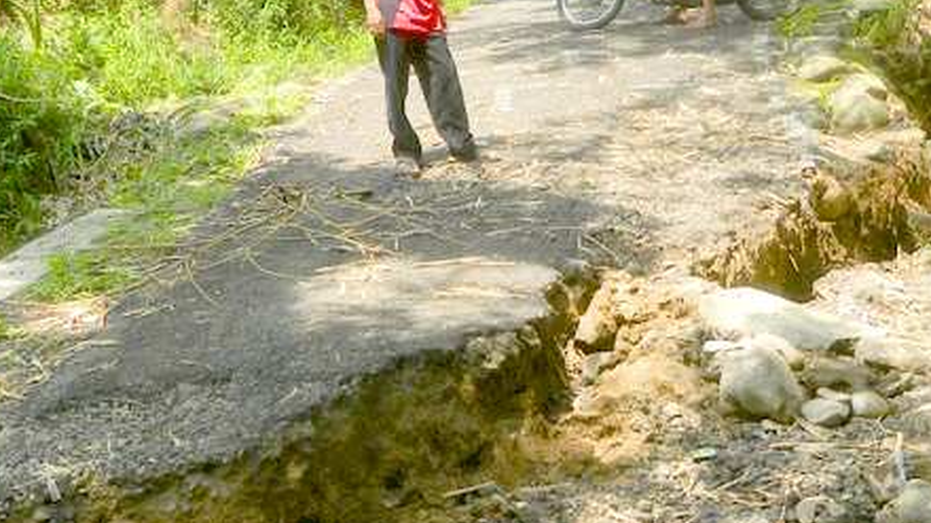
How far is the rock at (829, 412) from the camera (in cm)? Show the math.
Opposite edges: (800, 412), (851, 412)
True size ~ 14.6 cm
Size in pixels = 851 - 800 = 51 px
Focal length ~ 1320 px
Distance from the camera = focal length * true size / size in pixels = 1320 * 14.6 / 51 = 377.9 cm
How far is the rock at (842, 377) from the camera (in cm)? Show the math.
Opposite edges: (799, 375), (875, 378)
True size ~ 23.0 cm
Size in pixels = sqrt((875 - 799)**2 + (378 - 375)**2) = 76 px
Distance from the camera = focal length * true size / size in pixels = 1320 * 23.0 / 76 = 399.5 cm
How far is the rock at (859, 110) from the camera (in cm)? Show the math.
Opposite edges: (826, 110), (891, 111)
True size ~ 30.5 cm
Size in pixels = sqrt((891 - 826)**2 + (111 - 110)**2) = 65 px
Distance from the camera = focal length * true size / size in pixels = 1320 * 30.5 / 65 = 619.4 cm
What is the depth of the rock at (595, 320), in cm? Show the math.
Opposite edges: (608, 288), (588, 354)
True size ~ 22.4 cm
Size in pixels = sqrt((608 - 588)**2 + (354 - 288)**2) = 69 px
Distance from the camera = focal length * true size / size in pixels = 1320 * 22.4 / 69 = 428.5 cm
